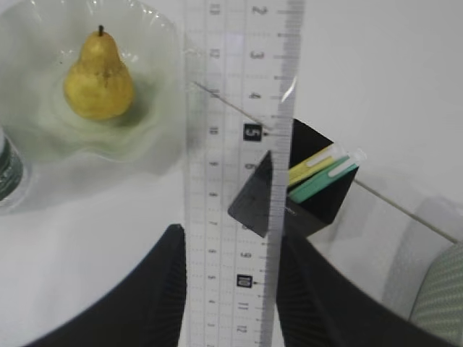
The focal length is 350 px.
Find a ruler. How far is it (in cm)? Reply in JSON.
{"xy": [243, 46], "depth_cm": 9.2}
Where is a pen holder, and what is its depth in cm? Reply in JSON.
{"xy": [306, 217], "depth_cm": 28.6}
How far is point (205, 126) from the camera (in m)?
0.101
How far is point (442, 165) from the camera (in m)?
0.460
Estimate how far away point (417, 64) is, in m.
0.541
